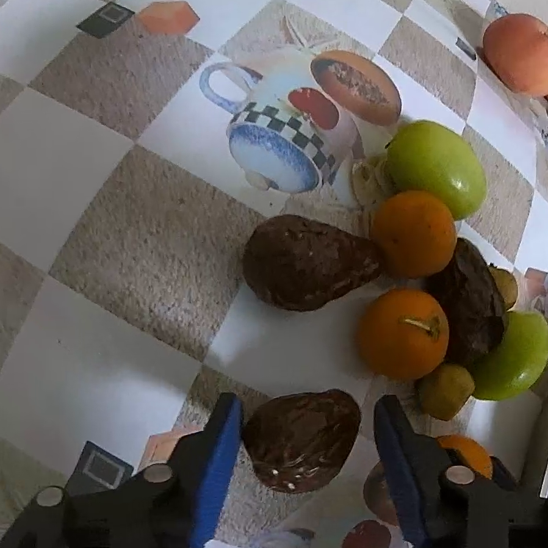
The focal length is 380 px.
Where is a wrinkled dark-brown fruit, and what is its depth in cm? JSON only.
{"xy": [299, 263], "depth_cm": 11.3}
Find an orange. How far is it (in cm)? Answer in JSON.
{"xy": [401, 335], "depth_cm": 12.7}
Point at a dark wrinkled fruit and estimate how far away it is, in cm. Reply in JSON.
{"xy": [466, 291], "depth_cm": 13.9}
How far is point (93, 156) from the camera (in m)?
0.118
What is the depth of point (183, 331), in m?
0.124
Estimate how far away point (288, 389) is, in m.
0.136
